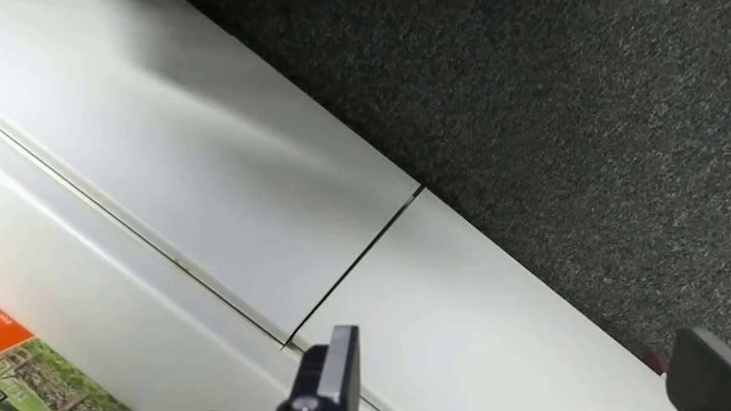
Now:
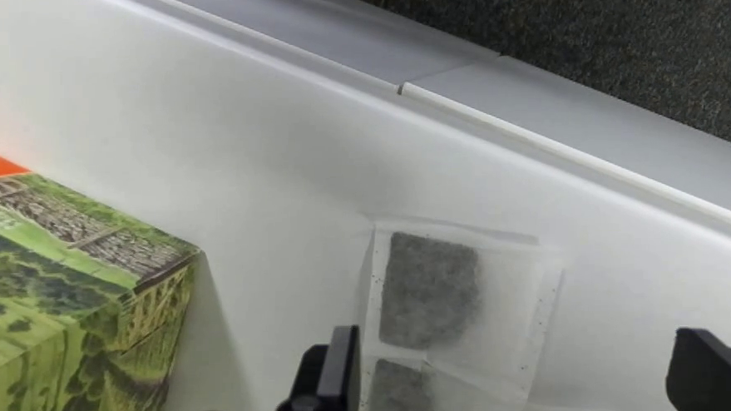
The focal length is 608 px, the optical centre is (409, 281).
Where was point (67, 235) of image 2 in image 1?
[54, 404]
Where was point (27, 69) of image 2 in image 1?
[53, 284]
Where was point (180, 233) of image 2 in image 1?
[125, 399]
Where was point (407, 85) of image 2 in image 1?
[299, 334]
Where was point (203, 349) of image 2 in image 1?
out of view
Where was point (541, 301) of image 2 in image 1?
out of view
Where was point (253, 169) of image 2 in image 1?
[184, 387]
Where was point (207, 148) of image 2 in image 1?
[159, 367]
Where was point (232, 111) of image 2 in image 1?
[181, 354]
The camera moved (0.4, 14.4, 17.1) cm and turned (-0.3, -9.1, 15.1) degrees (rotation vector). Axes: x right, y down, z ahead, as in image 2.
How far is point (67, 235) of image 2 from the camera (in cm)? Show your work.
In image 1: (54, 404)
Lens distortion: small
Without the rotation = (54, 404) rotated by (0.3, 9.1, -15.1) degrees = (212, 462)
Shift in y = 462 - 235 = 227 px
Pixels from centre = 462 - 281 = 181 px
Depth = (focal length · move down - pixels from centre · move ahead) / shift = (608 · 14.4 - 181 · 17.1) / 227 = (8755.2 - 3095.1) / 227 = 5660.1 / 227 = 24.9 cm
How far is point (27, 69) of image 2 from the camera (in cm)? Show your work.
In image 1: (53, 284)
Lens distortion: small
Without the rotation = (53, 284) rotated by (0.3, 9.1, -15.1) degrees = (183, 355)
Shift in y = 355 - 69 = 286 px
Pixels from centre = 355 - 281 = 74 px
Depth = (focal length · move down - pixels from centre · move ahead) / shift = (608 · 14.4 - 74 · 17.1) / 286 = (8755.2 - 1265.4) / 286 = 7489.8 / 286 = 26.2 cm
